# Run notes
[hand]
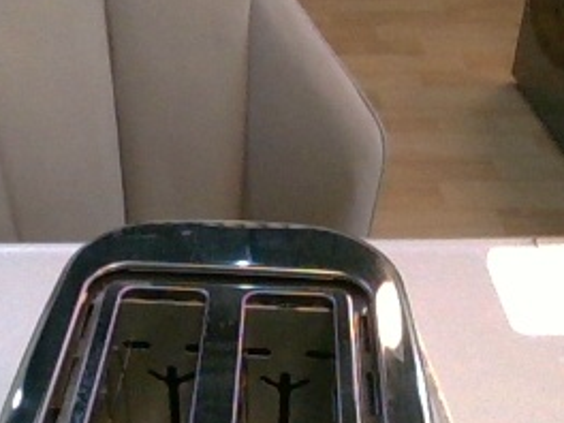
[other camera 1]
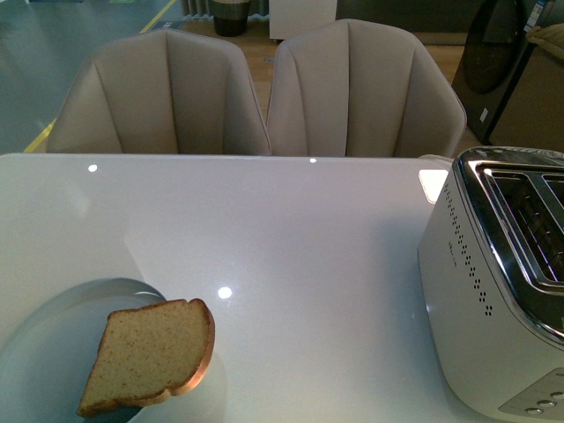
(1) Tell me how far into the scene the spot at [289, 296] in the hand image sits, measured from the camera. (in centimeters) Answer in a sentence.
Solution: The spot at [289, 296] in the hand image lies at roughly 35 cm from the camera.
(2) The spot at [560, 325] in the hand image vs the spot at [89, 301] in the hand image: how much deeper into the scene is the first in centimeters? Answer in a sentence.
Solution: From the camera, the spot at [560, 325] in the hand image is more distant than the spot at [89, 301] in the hand image by 30 cm.
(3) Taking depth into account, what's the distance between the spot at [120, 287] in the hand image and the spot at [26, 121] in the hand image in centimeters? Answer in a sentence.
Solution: The straight-line distance between the spot at [120, 287] in the hand image and the spot at [26, 121] in the hand image is 52 cm.
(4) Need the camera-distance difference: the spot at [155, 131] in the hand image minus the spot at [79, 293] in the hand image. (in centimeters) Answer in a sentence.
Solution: The distance from the camera to the spot at [155, 131] in the hand image minus the distance to the spot at [79, 293] in the hand image comes out to 54 cm.
